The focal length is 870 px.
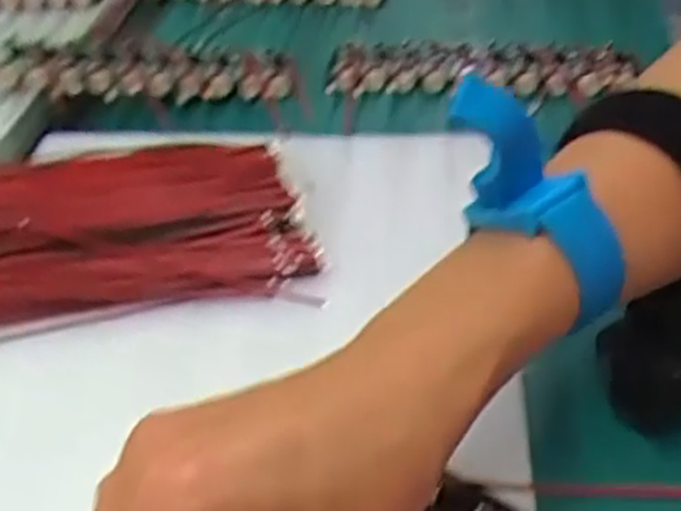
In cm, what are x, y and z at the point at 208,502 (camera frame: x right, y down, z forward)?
(-2.8, 5.2, 18.1)

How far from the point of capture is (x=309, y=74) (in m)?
0.558

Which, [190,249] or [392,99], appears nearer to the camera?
[190,249]

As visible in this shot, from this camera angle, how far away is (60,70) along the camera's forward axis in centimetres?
44.8

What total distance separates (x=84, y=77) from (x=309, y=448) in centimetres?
31.4

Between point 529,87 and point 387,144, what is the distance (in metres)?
0.100

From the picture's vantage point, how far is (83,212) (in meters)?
0.359

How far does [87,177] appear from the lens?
37.5cm

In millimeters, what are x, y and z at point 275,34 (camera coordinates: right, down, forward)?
(-41, -141, 551)

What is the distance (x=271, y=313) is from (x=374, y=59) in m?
0.214

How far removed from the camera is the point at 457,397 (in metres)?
0.211

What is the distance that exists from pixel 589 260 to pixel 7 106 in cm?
31.4

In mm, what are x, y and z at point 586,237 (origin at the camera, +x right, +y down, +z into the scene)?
(68, -5, 242)

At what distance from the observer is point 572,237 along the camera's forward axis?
0.792ft

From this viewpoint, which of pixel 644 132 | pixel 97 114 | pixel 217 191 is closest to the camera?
pixel 644 132

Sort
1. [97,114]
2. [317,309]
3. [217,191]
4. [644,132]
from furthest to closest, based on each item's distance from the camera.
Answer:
[97,114], [217,191], [317,309], [644,132]

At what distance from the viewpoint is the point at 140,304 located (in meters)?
0.327

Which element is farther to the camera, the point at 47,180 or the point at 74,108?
the point at 74,108

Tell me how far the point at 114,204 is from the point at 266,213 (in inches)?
2.61

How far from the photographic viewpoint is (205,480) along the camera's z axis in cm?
18.3

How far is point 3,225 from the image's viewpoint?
35.8 centimetres

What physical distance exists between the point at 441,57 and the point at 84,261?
0.825 feet

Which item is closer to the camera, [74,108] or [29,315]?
[29,315]
